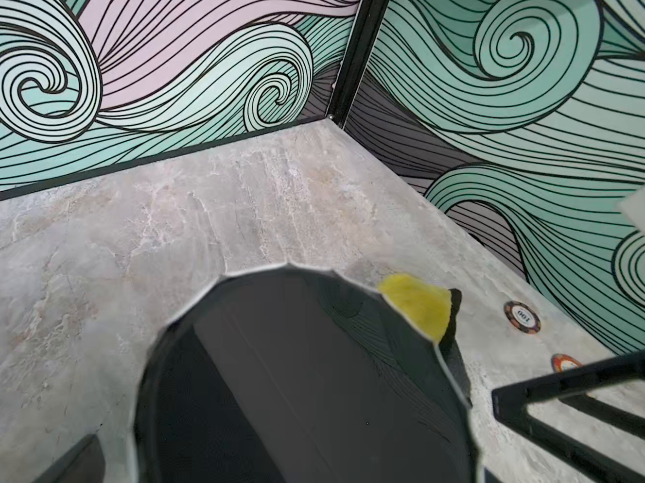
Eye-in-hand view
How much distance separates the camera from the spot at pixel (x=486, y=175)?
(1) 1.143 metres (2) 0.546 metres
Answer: (2)
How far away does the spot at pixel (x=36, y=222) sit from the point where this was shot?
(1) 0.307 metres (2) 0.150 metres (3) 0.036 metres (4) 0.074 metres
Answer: (1)
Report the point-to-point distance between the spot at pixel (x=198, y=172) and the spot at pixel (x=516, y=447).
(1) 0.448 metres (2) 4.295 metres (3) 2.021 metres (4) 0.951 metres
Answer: (1)
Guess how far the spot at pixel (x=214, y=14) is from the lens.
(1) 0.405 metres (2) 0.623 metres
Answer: (1)
